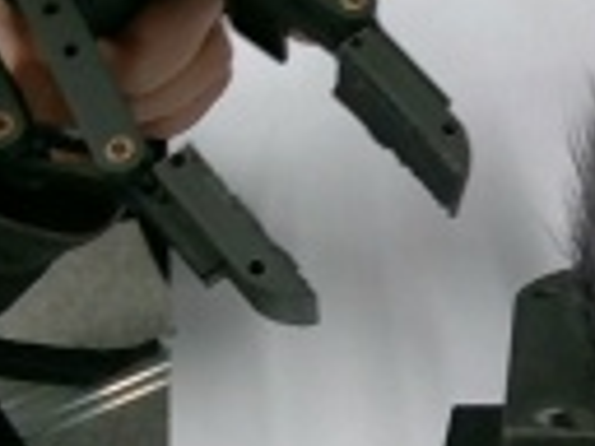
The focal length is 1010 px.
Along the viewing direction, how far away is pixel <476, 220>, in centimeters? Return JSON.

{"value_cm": 35}

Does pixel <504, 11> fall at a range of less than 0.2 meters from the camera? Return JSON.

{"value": false}

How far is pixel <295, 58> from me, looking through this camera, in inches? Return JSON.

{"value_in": 19}

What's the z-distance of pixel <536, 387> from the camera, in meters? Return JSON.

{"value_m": 0.08}

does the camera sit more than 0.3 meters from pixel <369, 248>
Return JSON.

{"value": true}

